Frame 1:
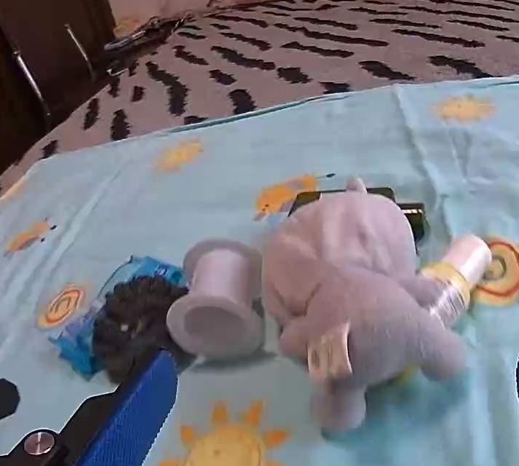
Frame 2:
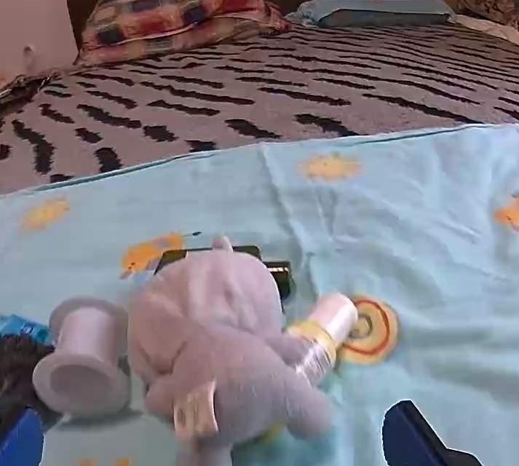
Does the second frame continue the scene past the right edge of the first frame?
yes

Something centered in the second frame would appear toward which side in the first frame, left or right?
right

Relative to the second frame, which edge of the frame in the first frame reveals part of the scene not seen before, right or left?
left

